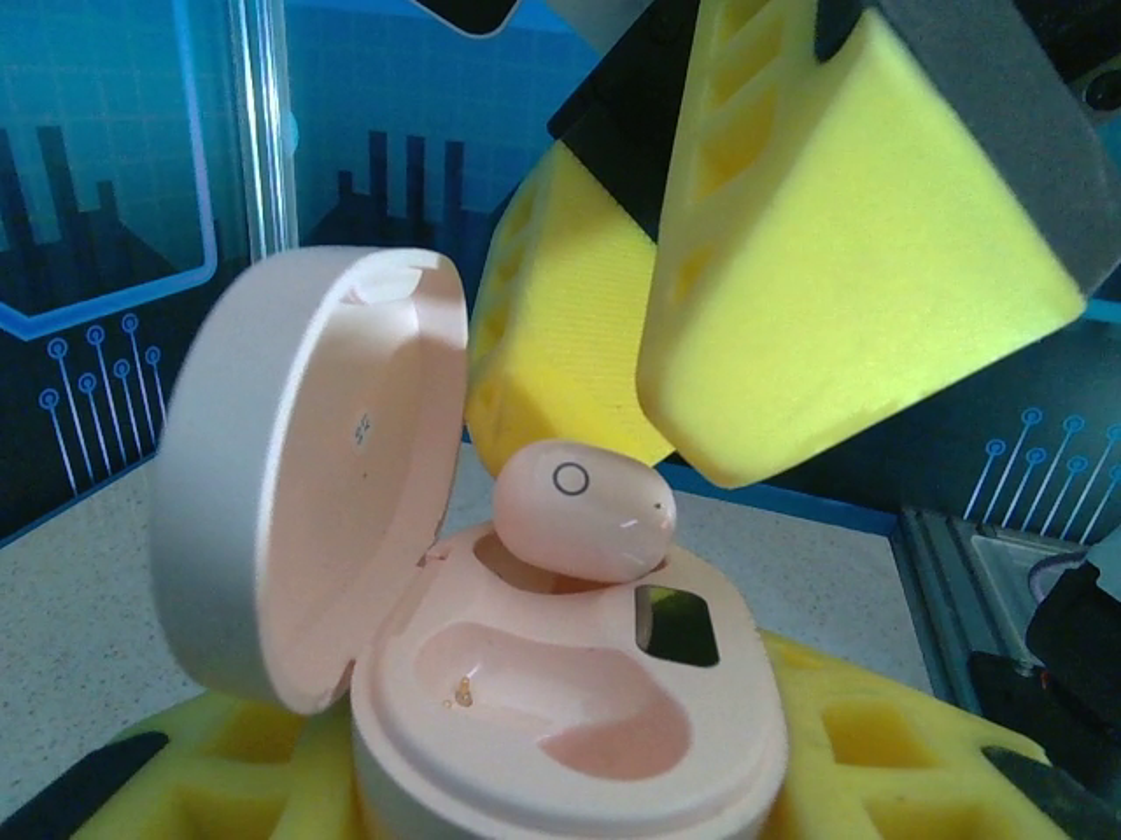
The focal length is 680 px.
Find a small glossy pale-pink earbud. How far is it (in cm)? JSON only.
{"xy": [582, 511], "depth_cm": 7.6}
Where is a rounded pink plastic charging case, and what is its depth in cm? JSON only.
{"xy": [515, 716], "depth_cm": 6.8}
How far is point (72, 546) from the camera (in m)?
0.531
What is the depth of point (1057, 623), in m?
0.383
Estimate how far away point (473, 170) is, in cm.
68.8
